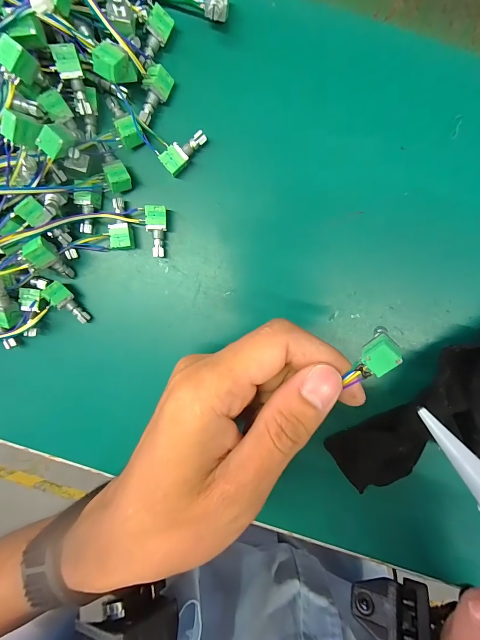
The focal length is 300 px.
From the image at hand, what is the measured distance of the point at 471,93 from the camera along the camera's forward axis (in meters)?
0.17

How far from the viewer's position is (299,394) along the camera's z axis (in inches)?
4.90

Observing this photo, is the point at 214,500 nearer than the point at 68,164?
Yes

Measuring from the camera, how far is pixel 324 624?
222 millimetres

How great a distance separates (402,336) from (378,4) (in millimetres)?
187

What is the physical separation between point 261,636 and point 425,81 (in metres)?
0.35

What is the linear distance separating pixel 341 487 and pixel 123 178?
230 millimetres

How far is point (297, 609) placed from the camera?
0.735ft

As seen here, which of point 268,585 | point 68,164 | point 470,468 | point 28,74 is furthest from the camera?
point 268,585

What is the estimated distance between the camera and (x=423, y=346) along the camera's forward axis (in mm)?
188

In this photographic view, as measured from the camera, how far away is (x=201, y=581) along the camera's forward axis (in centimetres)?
23.3

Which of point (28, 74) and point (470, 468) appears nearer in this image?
point (470, 468)

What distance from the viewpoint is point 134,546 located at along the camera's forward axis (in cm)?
12.8

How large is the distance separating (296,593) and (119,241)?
0.28 metres

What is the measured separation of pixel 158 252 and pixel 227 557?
264mm

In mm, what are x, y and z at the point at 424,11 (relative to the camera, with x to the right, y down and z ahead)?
(102, -171, 166)

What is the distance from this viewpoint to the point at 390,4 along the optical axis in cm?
16.6

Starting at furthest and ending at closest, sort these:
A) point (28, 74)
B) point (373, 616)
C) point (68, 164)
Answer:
point (373, 616) → point (68, 164) → point (28, 74)

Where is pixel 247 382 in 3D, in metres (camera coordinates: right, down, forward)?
(0.003, 0.025, 0.122)

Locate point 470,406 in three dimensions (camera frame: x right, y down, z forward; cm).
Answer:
(12.6, 4.7, 16.8)

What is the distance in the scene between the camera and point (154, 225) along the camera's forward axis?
17.2 cm

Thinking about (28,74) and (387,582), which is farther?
(387,582)

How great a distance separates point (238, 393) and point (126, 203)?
133 millimetres
